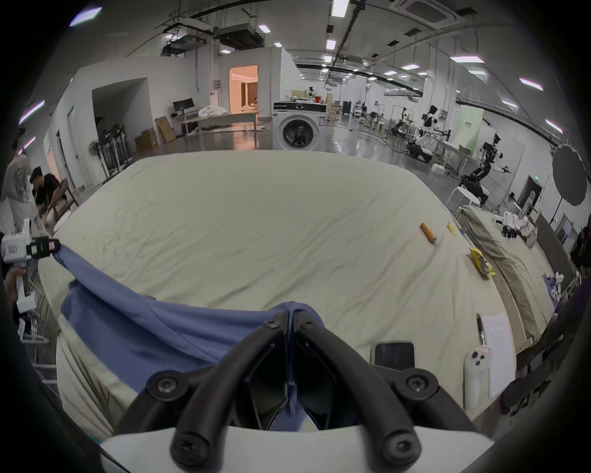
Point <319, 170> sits 0.71 m from the camera.
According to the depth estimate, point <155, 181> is 0.63 m from the camera.
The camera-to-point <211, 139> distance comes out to 3.68 m.
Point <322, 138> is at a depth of 1.79 m.
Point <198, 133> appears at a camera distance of 4.51 m.
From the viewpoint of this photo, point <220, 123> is 1.69 m away.
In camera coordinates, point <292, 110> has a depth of 1.58 m.
